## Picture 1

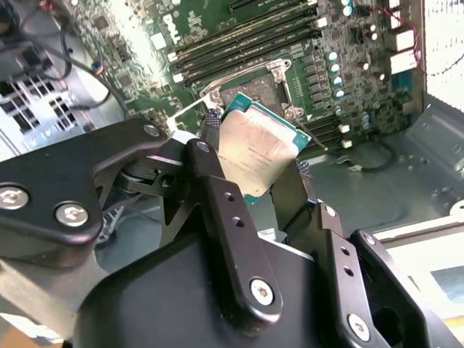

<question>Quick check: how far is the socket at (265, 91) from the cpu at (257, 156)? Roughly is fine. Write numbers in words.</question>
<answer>Eighteen centimetres</answer>
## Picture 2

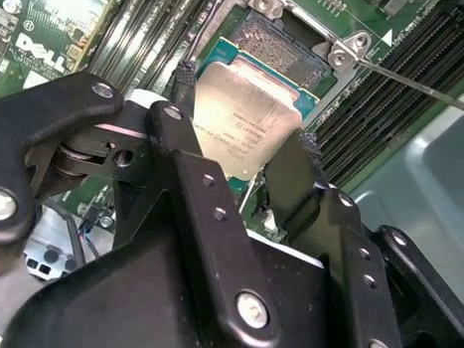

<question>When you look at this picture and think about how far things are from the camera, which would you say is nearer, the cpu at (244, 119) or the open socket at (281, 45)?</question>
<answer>The cpu</answer>
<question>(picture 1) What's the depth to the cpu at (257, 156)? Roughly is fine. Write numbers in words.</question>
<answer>Fifteen centimetres</answer>
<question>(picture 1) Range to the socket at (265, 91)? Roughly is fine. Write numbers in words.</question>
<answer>Thirty-one centimetres</answer>
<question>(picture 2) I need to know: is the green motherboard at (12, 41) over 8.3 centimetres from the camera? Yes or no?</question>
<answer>Yes</answer>
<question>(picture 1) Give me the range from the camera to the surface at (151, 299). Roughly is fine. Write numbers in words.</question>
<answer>Six centimetres</answer>
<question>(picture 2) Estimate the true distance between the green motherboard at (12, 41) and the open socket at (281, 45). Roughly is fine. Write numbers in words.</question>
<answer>Thirteen centimetres</answer>
